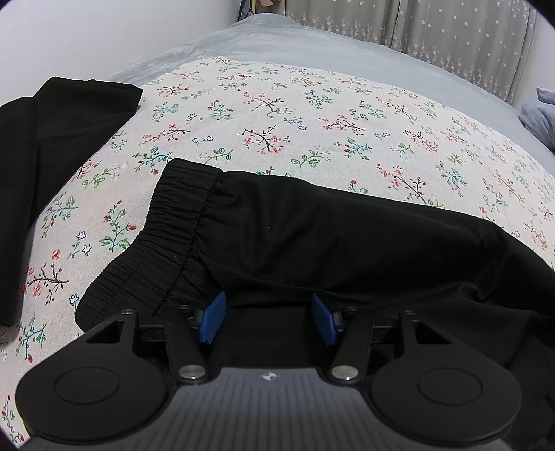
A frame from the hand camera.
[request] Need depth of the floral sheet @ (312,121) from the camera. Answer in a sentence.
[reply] The depth of the floral sheet @ (312,121) is 272 mm.
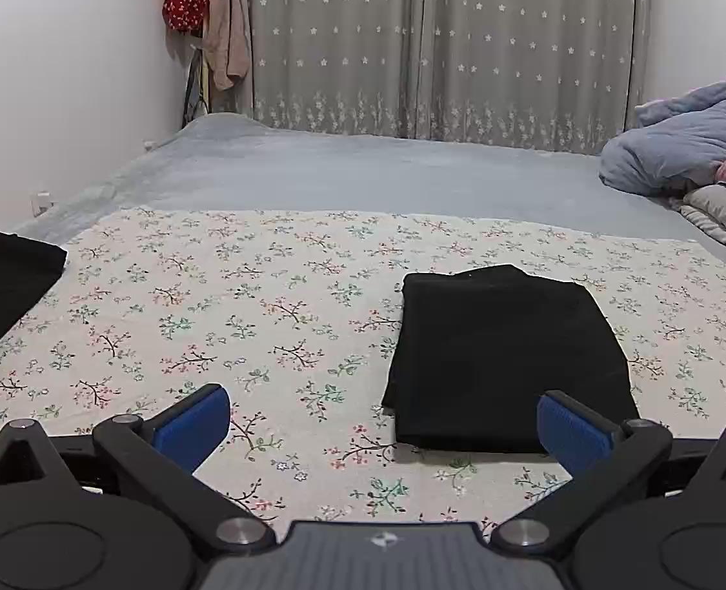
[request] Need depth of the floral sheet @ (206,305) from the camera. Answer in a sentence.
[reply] The depth of the floral sheet @ (206,305) is 519 mm.
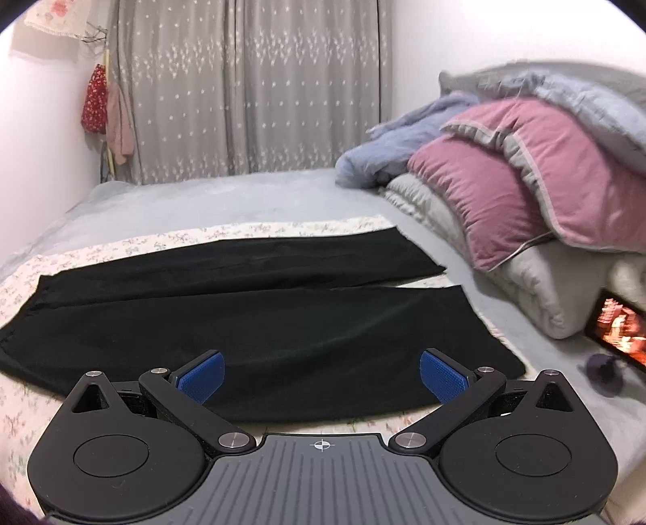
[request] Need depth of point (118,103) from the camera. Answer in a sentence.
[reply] The depth of point (118,103) is 1694 mm.
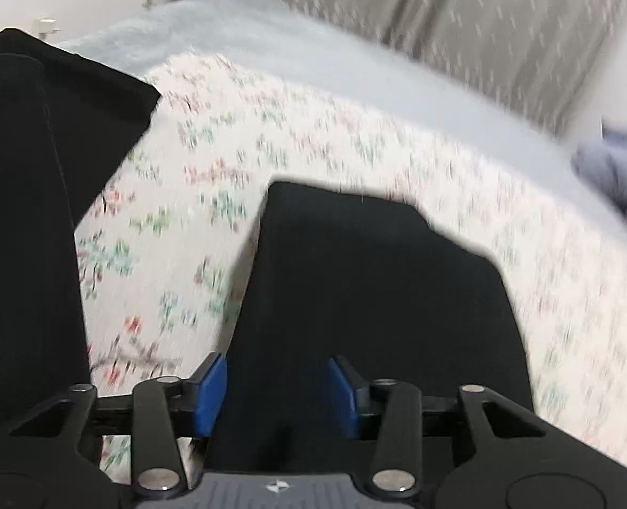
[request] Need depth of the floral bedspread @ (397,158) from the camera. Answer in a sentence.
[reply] The depth of the floral bedspread @ (397,158) is 480 mm.
